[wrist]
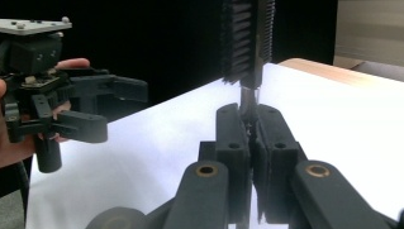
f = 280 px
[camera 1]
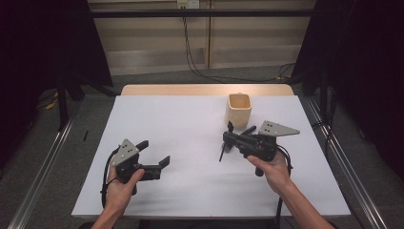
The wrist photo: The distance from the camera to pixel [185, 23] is 1.288m.
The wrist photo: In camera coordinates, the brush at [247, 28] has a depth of 0.082m.
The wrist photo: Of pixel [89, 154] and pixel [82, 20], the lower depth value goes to pixel [89, 154].
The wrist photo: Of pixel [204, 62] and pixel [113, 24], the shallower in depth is pixel [113, 24].
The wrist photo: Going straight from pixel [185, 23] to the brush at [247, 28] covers 1.274m.
